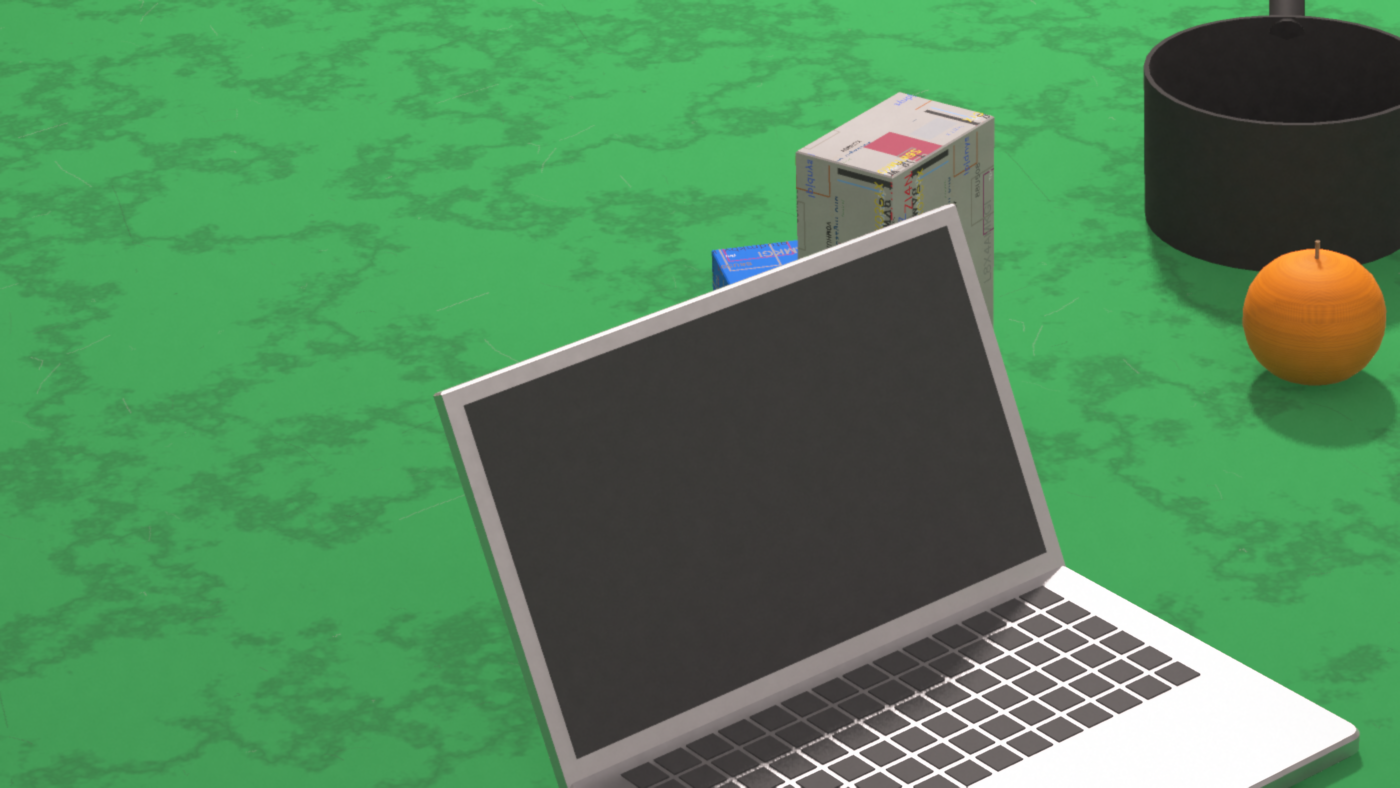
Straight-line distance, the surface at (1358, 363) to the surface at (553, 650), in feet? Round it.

about 2 ft

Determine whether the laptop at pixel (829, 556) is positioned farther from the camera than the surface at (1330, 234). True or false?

false

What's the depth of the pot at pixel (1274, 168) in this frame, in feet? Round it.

about 7 ft

